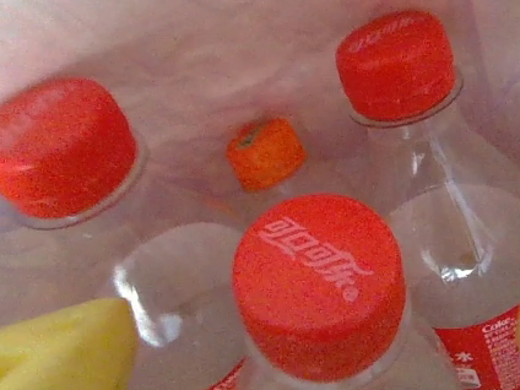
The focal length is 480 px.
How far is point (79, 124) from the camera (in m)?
0.10
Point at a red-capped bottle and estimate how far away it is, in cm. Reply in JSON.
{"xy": [462, 209], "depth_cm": 14.0}
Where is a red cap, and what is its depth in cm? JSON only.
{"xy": [318, 276], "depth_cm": 8.0}
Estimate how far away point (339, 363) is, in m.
0.08
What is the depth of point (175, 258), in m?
0.13
